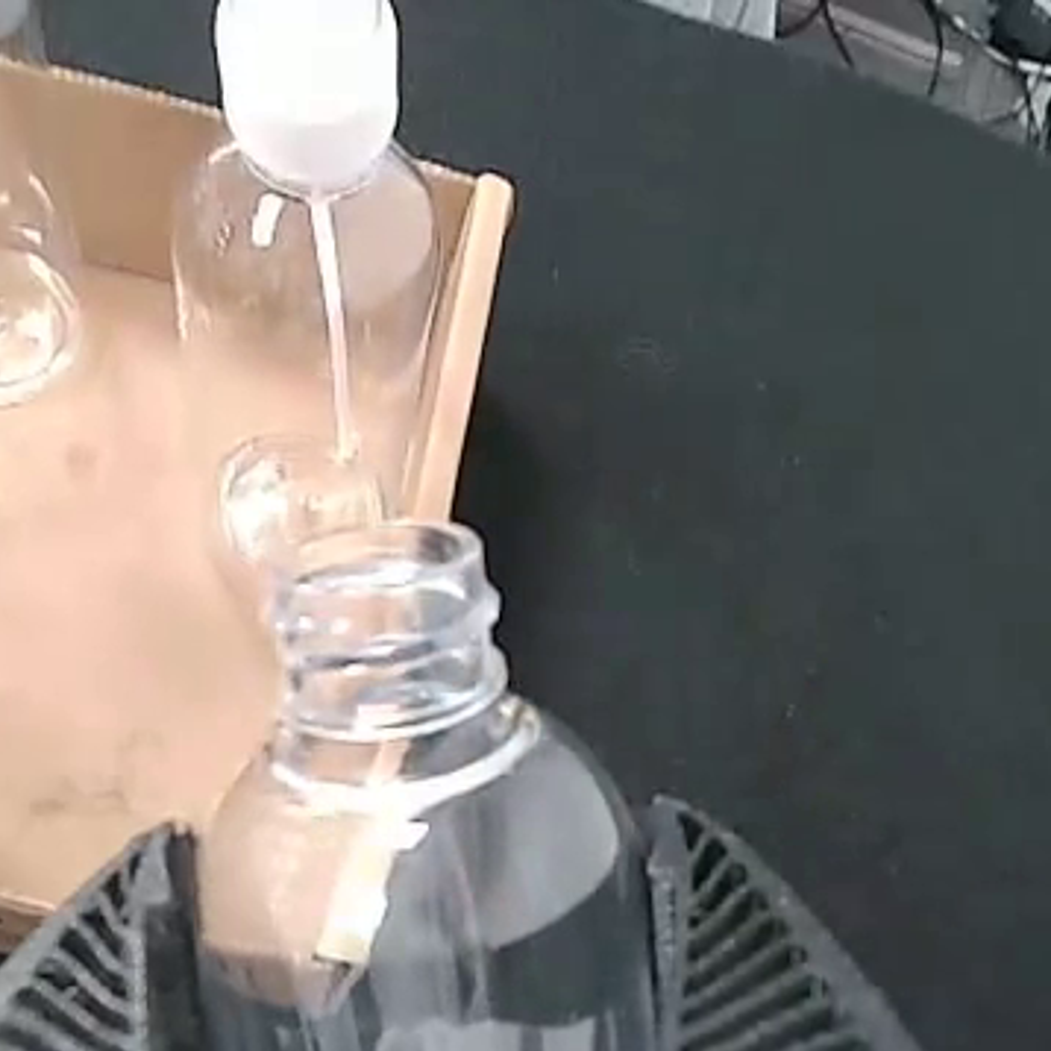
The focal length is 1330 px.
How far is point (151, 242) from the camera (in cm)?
29.0
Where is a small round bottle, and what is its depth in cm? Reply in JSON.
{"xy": [306, 242], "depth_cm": 19.2}
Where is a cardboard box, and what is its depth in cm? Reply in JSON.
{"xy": [71, 662], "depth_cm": 26.4}
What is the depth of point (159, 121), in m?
0.264
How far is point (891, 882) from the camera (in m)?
0.272
